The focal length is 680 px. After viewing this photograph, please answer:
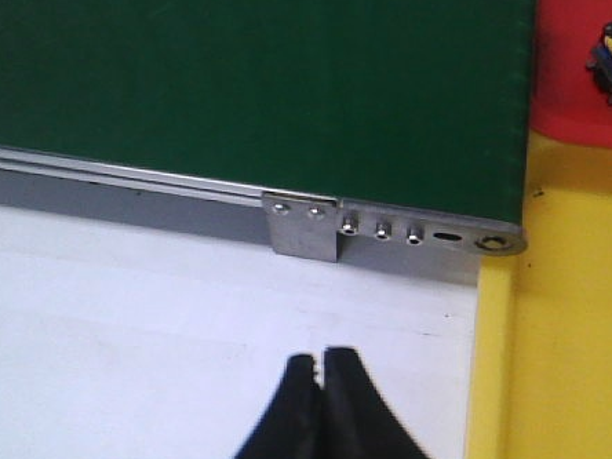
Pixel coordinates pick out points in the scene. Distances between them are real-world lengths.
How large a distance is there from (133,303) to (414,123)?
0.545 ft

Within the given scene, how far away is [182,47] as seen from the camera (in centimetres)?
31.9

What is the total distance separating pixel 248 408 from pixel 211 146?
12.4 centimetres

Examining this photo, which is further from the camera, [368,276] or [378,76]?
[368,276]

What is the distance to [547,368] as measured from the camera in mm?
319

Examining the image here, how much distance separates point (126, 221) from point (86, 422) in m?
0.103

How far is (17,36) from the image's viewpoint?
1.067 ft

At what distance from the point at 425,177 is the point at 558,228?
0.101m

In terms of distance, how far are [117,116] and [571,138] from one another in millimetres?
216

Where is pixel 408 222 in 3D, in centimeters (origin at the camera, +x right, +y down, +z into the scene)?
(4.3, -0.3, 28.3)

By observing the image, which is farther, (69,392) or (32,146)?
(69,392)

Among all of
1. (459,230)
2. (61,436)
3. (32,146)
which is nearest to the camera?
(459,230)

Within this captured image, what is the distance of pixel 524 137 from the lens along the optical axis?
0.294 metres

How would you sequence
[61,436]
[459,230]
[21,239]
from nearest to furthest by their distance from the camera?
[459,230] < [61,436] < [21,239]

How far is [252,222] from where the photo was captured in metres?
0.359

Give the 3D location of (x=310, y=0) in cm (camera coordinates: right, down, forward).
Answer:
(0.2, -11.0, 32.6)

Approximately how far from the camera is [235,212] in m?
0.362

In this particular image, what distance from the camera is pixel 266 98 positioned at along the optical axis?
306 mm

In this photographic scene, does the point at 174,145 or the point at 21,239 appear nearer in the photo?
the point at 174,145

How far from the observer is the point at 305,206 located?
290 millimetres

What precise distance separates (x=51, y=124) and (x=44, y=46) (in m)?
0.044

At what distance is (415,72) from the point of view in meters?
0.307

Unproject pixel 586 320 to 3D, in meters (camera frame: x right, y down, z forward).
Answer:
(0.135, 0.044, 0.327)
